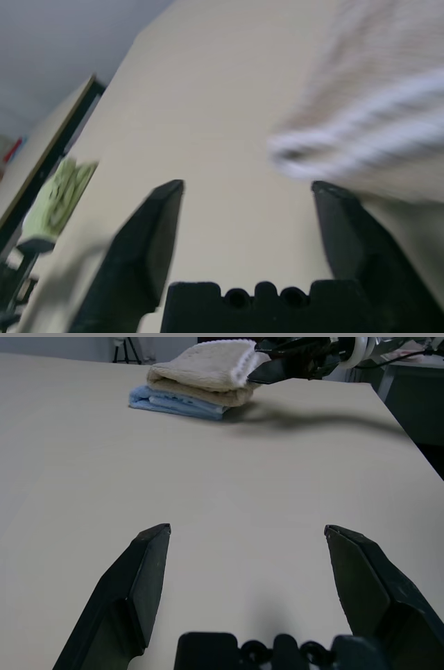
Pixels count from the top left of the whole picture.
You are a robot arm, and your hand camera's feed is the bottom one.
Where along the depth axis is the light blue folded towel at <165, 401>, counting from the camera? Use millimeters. Roughly 455 millimeters.
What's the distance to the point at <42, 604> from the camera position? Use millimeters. Roughly 181 millimeters.
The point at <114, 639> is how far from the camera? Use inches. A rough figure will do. Roughly 3 inches.
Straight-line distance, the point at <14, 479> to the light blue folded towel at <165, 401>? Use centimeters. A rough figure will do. Roughly 25 centimeters.
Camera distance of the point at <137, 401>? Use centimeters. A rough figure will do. Roughly 48 centimeters.
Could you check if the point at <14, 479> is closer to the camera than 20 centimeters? No.
